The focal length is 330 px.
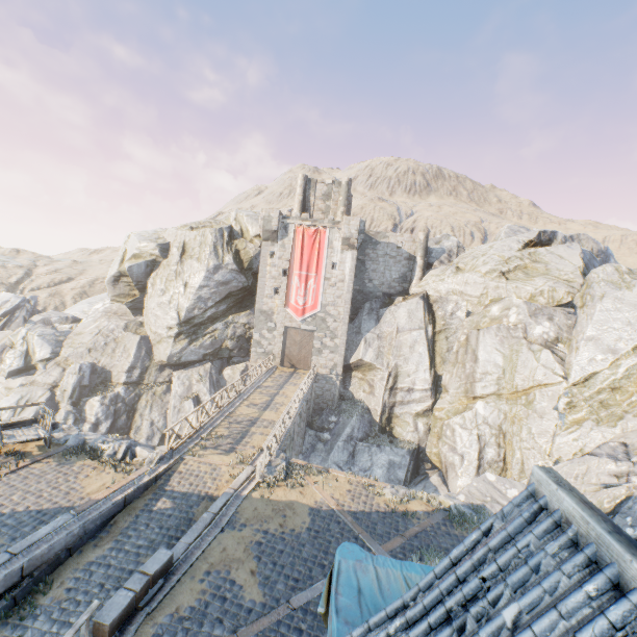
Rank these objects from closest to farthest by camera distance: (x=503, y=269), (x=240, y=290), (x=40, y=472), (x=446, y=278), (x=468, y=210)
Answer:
(x=40, y=472) → (x=503, y=269) → (x=446, y=278) → (x=240, y=290) → (x=468, y=210)

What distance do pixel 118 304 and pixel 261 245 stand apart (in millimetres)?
20031

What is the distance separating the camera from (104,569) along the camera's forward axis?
9.60 m

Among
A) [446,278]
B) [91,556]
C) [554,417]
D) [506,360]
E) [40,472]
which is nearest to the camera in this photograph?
[91,556]

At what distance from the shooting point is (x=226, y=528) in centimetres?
1066

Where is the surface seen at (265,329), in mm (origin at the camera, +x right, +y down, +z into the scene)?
(-5081, 1040, 32179)

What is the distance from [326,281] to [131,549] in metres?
24.3

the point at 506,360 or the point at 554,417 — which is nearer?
the point at 554,417

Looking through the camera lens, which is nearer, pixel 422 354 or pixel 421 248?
pixel 422 354

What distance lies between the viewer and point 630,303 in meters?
19.5

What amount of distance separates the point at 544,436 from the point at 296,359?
20.2 metres

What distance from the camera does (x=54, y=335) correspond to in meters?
34.8

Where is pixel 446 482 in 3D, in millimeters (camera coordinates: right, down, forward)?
(8690, 11162, 22807)

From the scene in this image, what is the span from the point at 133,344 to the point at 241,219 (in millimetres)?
17219

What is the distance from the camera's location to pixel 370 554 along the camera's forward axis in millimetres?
6177

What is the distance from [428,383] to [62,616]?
81.1ft

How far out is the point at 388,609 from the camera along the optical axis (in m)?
3.11

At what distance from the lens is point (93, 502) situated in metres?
10.9

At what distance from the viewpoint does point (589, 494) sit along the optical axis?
45.8 feet

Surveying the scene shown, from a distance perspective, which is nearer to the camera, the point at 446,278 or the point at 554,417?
the point at 554,417

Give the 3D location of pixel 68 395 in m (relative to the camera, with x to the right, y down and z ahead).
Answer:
(-22.50, 6.86, 29.91)

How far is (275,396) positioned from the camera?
23.6m

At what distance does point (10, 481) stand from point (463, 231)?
6660 centimetres
